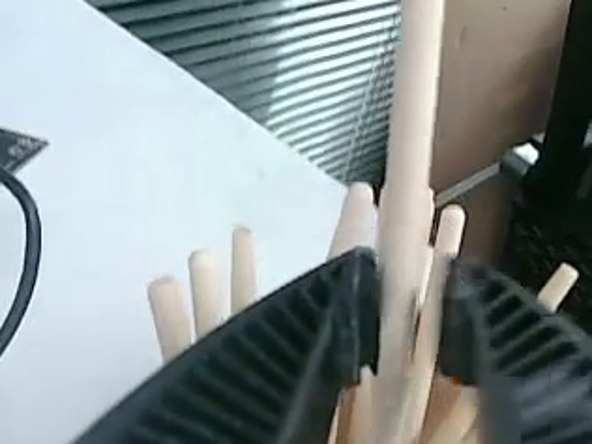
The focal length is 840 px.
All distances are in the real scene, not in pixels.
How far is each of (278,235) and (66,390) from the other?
0.463 feet

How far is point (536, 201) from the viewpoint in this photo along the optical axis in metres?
0.75

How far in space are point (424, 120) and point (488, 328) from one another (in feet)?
0.11

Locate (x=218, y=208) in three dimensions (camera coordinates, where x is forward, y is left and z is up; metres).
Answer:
(0.475, 0.042, 0.008)

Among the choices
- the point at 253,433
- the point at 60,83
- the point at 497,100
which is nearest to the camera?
the point at 253,433

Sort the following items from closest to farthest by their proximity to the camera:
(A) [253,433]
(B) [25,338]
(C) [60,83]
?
(A) [253,433] → (B) [25,338] → (C) [60,83]

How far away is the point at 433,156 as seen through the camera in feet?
4.19

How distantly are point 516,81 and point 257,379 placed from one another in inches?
51.32

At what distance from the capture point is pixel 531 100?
1.40 meters

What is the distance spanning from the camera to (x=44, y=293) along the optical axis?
1.333ft

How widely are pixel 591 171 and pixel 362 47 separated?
1.772ft

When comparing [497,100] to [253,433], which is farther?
[497,100]

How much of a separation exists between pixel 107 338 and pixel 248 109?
72.2cm

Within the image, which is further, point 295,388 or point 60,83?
point 60,83

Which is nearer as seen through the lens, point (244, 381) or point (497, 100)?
point (244, 381)

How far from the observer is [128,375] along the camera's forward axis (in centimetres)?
38.0

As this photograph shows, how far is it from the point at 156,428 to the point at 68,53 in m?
0.51

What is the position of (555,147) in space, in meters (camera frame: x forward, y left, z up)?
(0.727, -0.230, 0.065)

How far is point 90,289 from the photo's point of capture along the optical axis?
41.3 cm

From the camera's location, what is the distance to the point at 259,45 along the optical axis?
104.4 cm

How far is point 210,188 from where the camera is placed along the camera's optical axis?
488 mm

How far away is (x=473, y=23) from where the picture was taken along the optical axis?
1180mm

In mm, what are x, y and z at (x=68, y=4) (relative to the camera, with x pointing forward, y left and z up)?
(624, 162, 156)
